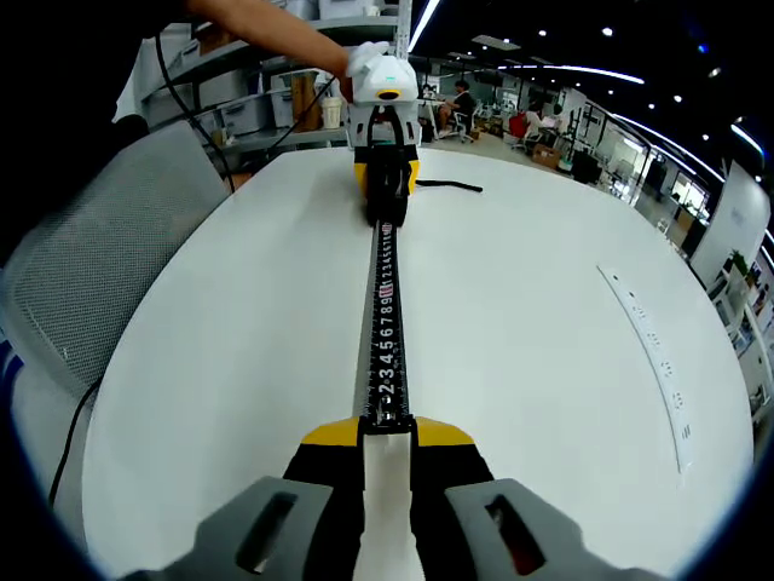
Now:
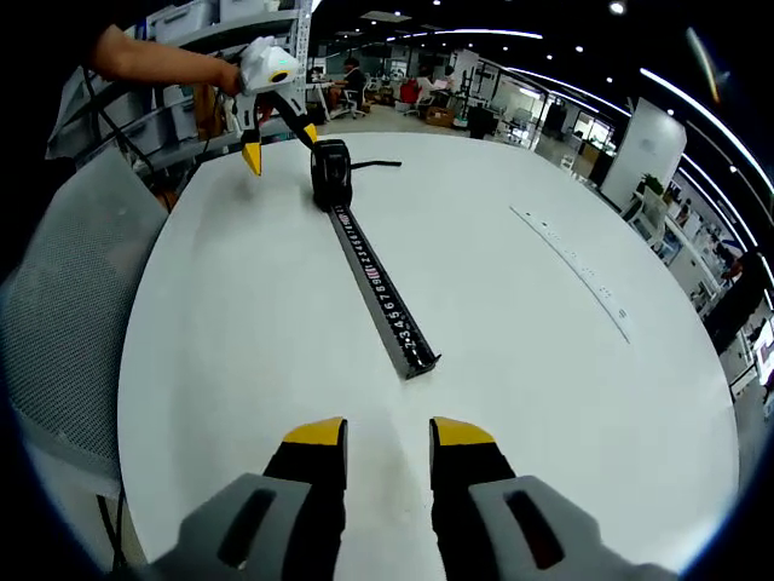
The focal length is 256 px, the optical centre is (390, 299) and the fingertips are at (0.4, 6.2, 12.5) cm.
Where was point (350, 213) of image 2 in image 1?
[396, 225]
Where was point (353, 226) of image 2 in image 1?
[391, 237]
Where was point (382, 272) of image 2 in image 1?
[396, 291]
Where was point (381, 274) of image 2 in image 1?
[395, 292]
